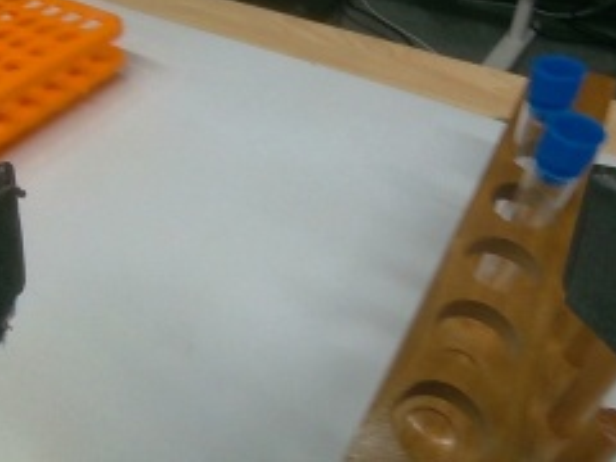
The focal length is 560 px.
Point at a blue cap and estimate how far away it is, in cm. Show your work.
Pixel: (573, 134)
Opposite edges: (550, 183), (583, 116)
Apparent size = √((583 - 550)² + (183 - 116)²) = 75 px
Actual size ≈ 2.2 cm
Distance from the camera = focal length · actual size / apparent size = 560 · 2.2 / 75 = 16.4 cm
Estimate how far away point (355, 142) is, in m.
0.361
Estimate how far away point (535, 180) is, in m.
0.179
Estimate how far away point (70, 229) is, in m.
0.314
